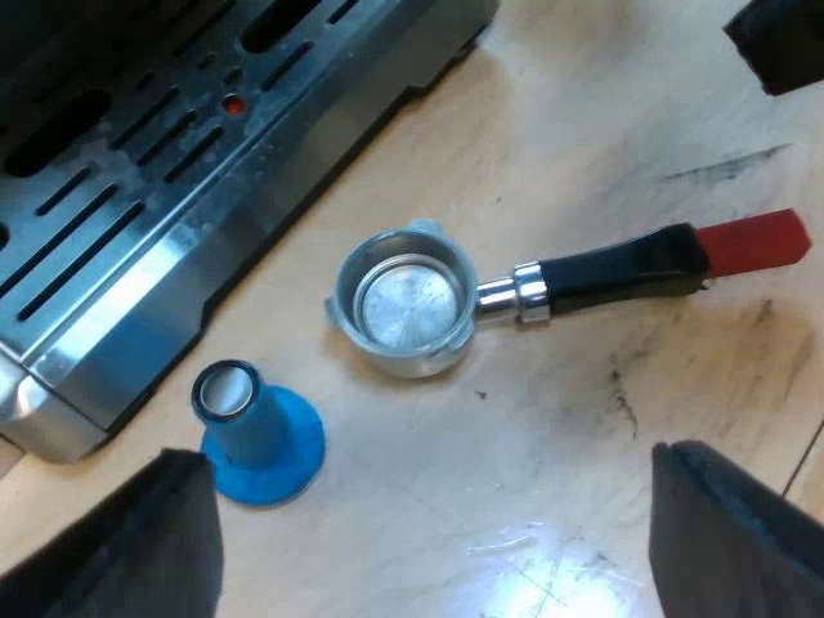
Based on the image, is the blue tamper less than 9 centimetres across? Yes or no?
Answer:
Yes
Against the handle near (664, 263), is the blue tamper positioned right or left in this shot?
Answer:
left
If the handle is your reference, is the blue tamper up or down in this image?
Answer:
down
